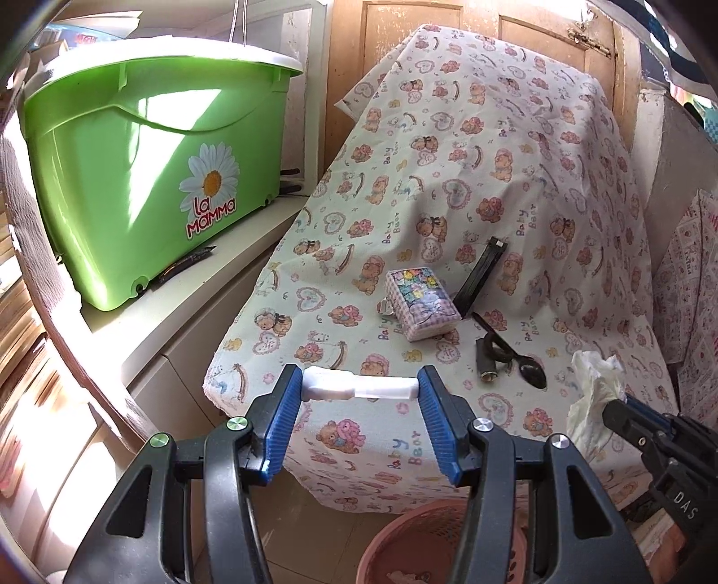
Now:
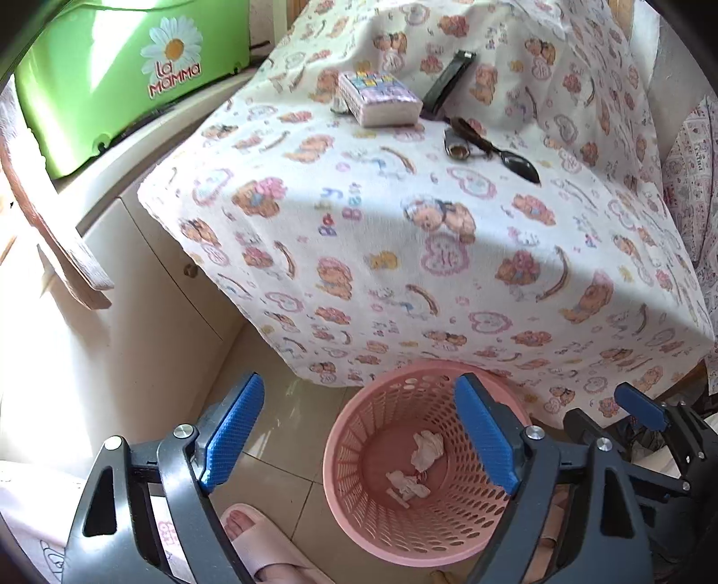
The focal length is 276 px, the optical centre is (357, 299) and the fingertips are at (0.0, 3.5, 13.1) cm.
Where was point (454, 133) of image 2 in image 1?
[485, 353]
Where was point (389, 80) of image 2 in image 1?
[433, 285]
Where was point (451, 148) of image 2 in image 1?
[483, 375]
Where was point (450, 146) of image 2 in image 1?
[482, 373]
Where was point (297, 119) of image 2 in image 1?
[347, 319]
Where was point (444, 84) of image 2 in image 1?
[477, 280]
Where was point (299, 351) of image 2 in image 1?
[328, 490]
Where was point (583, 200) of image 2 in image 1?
[579, 387]
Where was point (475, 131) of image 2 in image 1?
[500, 338]
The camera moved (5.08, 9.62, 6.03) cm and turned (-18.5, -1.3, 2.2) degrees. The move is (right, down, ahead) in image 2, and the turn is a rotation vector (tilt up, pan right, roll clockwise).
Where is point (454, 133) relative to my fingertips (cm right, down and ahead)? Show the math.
Match in image 1: (485, 353)
Lens distortion: too large to triangulate
Depth: about 17.7 cm
Right of the camera: about 7.5 cm
Down from the camera: about -13.0 cm
Offset = (right, down, depth) - fingertips = (7.5, -13.0, 17.7) - (0.0, 3.5, 13.1) = (7.5, -16.5, 4.6) cm
Would the fingertips close on that exact spot? no
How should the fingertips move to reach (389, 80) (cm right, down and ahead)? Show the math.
Match in image 1: (433, 285)
Lens distortion: too large to triangulate
Depth: about 19.1 cm
Right of the camera: about 2.9 cm
Down from the camera: about -19.9 cm
Offset = (right, down, depth) - fingertips = (2.9, -19.9, 19.1) - (0.0, 3.5, 13.1) = (2.9, -23.4, 6.0) cm
Would the fingertips close on that exact spot? no
